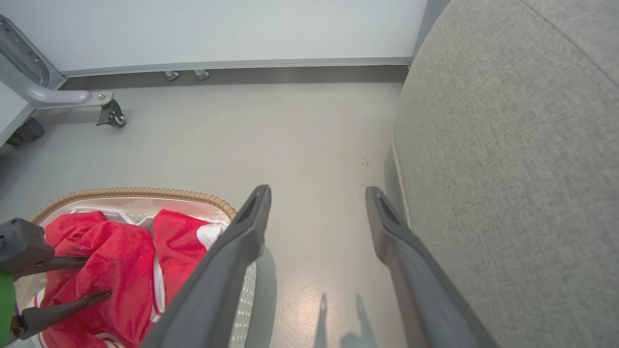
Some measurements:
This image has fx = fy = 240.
Measured in 3D, the distance from the floor located at 314,136 to the seat located at 508,169 is 410 millimetres.
The picture puts the spot at pixel 179,96 at a depth of 637 millimetres.
The camera is separated from the seat located at 508,169 by 139 millimetres.
The scene depth at the spot at pixel 562,73 is 125 millimetres.
In this image, the depth of the floor located at 314,136 is roughly 527 millimetres.
